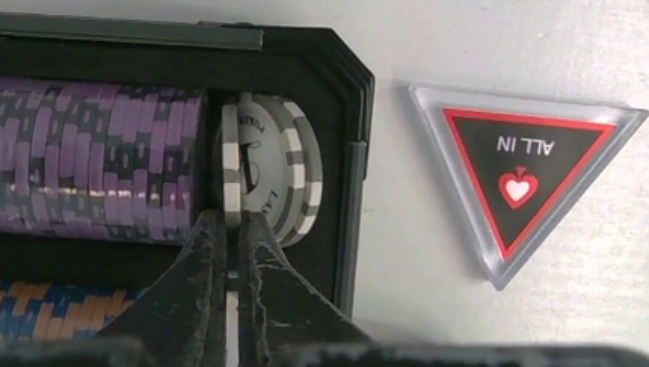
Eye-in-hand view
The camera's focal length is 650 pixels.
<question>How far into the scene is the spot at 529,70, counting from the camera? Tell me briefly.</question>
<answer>Along the camera's viewing axis, the spot at 529,70 is 21.3 cm out.</answer>
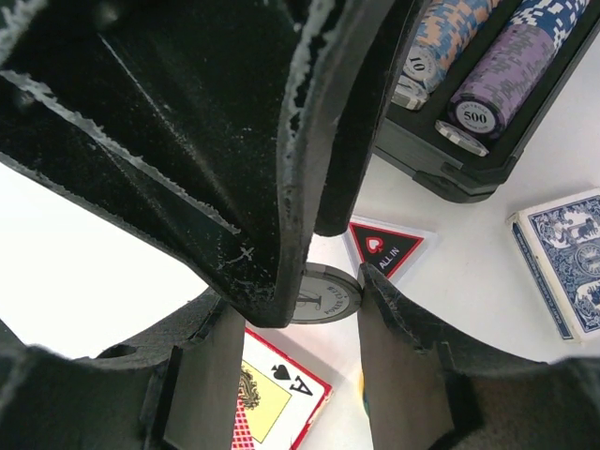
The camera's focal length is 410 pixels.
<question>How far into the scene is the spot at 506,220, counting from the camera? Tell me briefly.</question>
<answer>Along the camera's viewing axis, the spot at 506,220 is 28.3 cm out.</answer>
